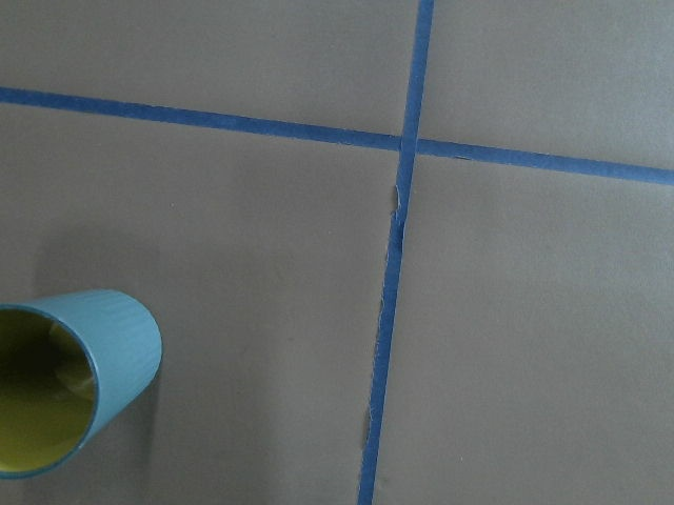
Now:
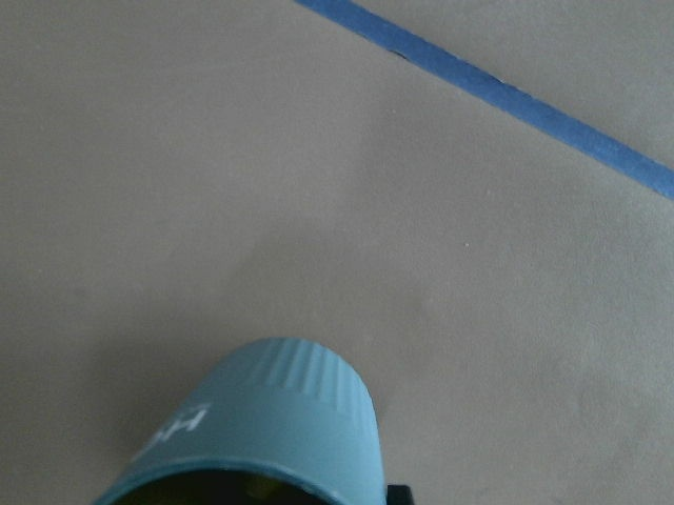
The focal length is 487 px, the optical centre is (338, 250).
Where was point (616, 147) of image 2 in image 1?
[236, 119]
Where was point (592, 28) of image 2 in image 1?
[194, 60]
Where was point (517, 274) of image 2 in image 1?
[211, 212]
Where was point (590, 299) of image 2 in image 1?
[259, 211]
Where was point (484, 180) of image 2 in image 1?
[169, 165]
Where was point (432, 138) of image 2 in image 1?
[129, 152]
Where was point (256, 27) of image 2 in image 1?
[3, 127]
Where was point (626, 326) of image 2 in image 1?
[287, 219]
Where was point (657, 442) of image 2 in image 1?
[337, 281]
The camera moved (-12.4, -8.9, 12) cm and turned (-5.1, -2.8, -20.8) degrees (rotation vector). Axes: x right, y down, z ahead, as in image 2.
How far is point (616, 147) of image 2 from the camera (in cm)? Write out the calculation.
Match in image 1: (236, 119)
Lens distortion: small
Corrected for the turn = (236, 119) rotated by (5.1, 2.8, 20.8) degrees = (319, 49)
Shift in x = 319 - 616 = -297 px
Pixels from centre = 319 - 338 = -19 px
Depth = (focal length * move right - pixels from centre * move ahead) / shift = (487 * (-12.4) - (-19) * 12) / (-297) = (-6038.8 - (-228)) / (-297) = -5810.8 / (-297) = 19.6 cm
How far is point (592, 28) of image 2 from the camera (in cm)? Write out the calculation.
Match in image 1: (194, 60)
Lens distortion: small
Corrected for the turn = (194, 60) rotated by (5.1, 2.8, 20.8) degrees = (300, -25)
Shift in x = 300 - 592 = -292 px
Pixels from centre = 300 - 338 = -38 px
Depth = (focal length * move right - pixels from centre * move ahead) / shift = (487 * (-12.4) - (-38) * 12) / (-292) = (-6038.8 - (-456)) / (-292) = -5582.8 / (-292) = 19.1 cm
